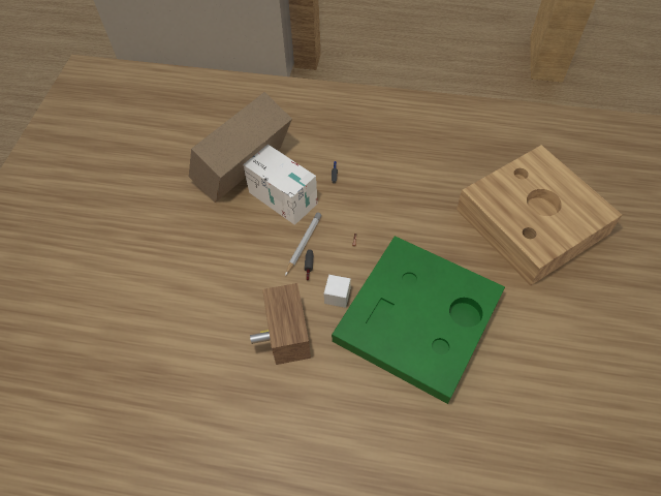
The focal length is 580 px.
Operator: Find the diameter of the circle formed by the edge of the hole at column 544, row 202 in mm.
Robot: 40
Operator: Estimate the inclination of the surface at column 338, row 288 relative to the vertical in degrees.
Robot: 90
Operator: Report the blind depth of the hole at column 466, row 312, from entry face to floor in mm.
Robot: 13
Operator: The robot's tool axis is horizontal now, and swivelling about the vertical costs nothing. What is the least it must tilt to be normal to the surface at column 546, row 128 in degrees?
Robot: 90
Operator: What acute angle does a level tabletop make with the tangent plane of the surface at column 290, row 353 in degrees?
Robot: 90
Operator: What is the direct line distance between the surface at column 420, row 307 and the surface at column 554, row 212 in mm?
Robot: 208
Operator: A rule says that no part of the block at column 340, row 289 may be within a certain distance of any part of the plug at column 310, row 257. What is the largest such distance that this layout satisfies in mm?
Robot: 24
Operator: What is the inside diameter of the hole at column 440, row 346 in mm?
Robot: 19
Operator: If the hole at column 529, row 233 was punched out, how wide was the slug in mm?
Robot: 16
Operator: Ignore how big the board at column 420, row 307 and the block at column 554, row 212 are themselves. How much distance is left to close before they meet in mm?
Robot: 35
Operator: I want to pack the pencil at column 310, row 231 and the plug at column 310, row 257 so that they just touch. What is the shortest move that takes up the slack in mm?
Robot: 6
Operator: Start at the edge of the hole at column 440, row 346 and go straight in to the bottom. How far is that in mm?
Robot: 5
